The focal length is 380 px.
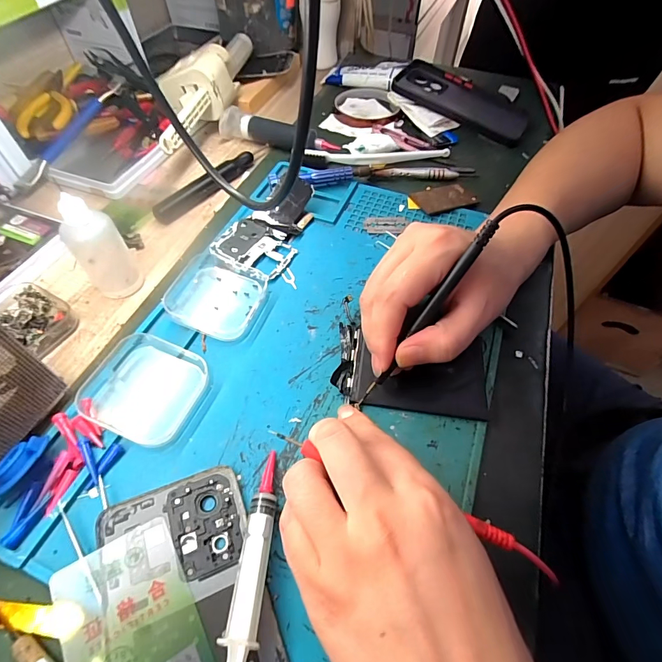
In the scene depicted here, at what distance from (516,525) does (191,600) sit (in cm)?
17.5

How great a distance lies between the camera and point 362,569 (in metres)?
0.149

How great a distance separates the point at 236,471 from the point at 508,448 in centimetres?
16.6

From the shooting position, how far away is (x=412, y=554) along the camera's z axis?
14.7cm

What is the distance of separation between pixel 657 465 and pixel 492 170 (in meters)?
0.311

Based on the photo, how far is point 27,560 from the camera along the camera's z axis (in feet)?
0.631

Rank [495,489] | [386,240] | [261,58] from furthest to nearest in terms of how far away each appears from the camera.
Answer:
[261,58] > [386,240] > [495,489]

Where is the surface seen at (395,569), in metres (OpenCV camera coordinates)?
(0.025, 0.092, 0.145)

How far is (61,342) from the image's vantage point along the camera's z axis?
0.277 metres

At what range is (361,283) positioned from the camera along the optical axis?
30.7 centimetres

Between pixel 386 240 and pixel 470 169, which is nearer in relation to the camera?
pixel 386 240

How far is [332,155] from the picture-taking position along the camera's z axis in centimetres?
39.9

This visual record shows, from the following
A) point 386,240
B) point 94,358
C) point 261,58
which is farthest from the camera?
point 261,58

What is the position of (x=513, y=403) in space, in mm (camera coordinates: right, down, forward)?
(121, 48, 252)

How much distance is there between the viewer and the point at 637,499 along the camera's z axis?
12.50 inches

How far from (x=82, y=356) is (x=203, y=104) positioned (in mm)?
282

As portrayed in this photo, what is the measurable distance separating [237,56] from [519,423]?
1.632 ft

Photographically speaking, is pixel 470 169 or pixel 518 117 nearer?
pixel 470 169

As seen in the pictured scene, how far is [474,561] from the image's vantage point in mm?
150

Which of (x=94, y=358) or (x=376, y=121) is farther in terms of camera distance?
(x=376, y=121)

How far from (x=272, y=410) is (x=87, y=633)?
0.133 m

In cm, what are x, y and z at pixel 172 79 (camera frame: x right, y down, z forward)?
(-16.4, -26.1, 39.1)

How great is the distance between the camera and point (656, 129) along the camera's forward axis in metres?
0.320
